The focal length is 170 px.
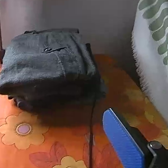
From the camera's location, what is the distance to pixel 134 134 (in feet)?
0.308

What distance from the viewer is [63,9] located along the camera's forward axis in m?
0.554

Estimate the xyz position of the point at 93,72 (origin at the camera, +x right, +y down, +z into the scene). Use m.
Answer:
(0.023, -0.025, 0.387)

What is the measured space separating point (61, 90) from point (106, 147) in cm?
16.4

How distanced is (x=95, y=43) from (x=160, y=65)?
0.907ft

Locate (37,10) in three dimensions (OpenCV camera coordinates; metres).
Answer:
(-0.151, -0.252, 0.531)

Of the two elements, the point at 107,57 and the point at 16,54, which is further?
the point at 107,57

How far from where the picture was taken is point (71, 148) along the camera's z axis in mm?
345

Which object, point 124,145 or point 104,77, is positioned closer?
point 124,145

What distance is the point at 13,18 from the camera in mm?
524

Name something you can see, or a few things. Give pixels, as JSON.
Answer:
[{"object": "black cable", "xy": [90, 148]}]

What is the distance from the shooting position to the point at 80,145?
1.161ft

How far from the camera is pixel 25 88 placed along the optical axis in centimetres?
33.9

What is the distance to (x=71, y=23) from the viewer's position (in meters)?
0.592

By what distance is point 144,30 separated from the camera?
0.584 m

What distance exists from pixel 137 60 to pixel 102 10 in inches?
8.75

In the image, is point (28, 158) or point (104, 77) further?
point (104, 77)

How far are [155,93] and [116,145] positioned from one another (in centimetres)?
48.3
